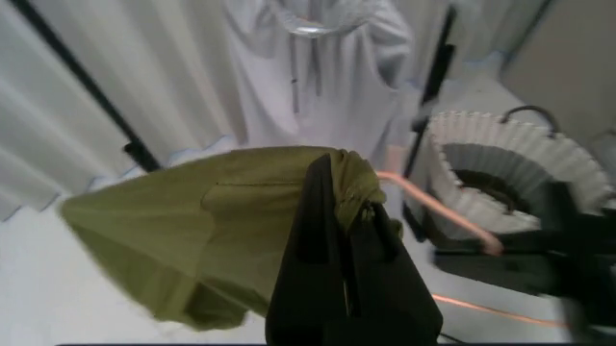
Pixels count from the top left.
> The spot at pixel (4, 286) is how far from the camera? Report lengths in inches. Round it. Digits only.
50
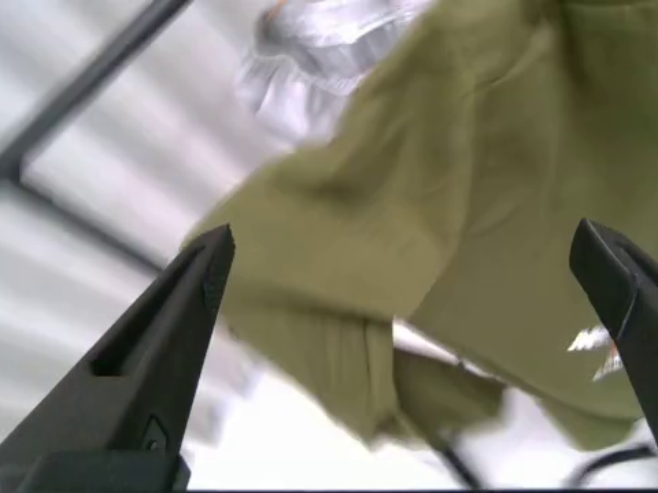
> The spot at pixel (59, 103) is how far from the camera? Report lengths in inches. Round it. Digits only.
18
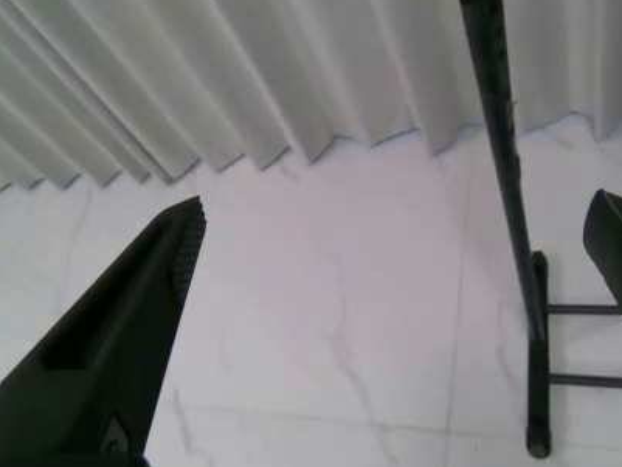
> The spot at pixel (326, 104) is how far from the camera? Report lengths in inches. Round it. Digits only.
57
